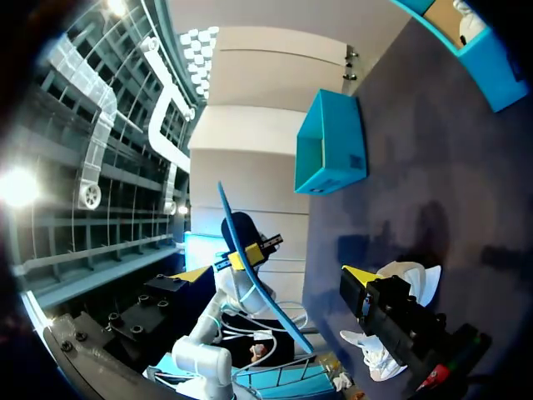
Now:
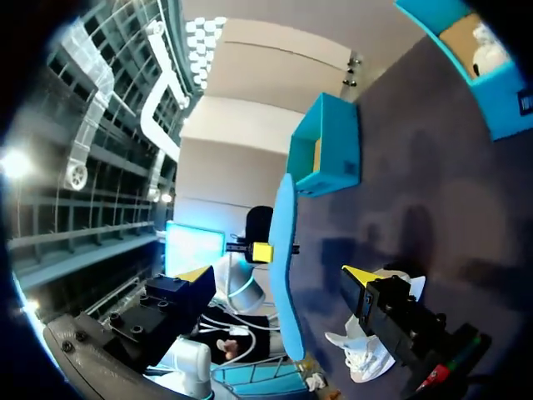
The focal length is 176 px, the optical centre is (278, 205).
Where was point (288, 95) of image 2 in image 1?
[291, 96]
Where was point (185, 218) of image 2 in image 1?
[203, 228]
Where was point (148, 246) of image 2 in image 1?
[169, 258]
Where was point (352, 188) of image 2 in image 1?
[361, 182]
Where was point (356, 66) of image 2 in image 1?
[354, 59]
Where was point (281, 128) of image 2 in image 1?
[287, 130]
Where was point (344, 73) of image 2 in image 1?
[343, 68]
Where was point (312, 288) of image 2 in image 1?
[329, 288]
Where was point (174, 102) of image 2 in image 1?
[180, 115]
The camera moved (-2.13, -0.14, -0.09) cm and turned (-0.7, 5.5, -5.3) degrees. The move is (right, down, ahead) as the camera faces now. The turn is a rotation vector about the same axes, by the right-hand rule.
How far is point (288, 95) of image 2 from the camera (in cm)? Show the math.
In image 1: (291, 96)
Lens distortion: too large to triangulate
Depth ≈ 191.7 cm
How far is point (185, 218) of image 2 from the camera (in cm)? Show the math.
In image 1: (203, 228)
Lens distortion: too large to triangulate
Depth ≈ 190.2 cm
